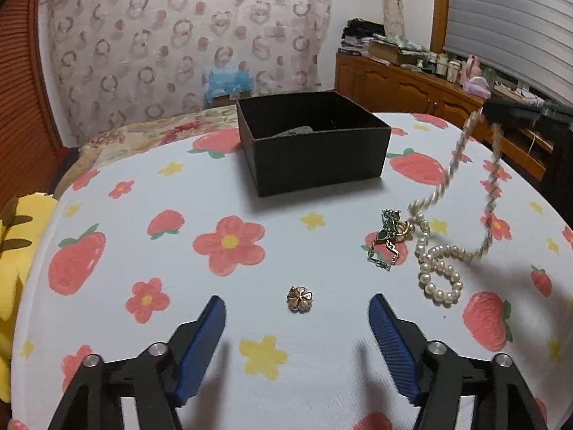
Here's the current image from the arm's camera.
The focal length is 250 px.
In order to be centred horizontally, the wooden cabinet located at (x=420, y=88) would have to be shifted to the left.
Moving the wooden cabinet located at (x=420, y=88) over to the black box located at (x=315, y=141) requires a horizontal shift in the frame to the left.
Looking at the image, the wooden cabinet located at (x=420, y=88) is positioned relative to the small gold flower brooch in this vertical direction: up.
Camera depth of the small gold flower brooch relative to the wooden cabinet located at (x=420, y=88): closer.
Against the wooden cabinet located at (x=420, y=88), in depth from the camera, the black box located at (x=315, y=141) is closer.
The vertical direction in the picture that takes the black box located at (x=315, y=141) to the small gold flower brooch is down.
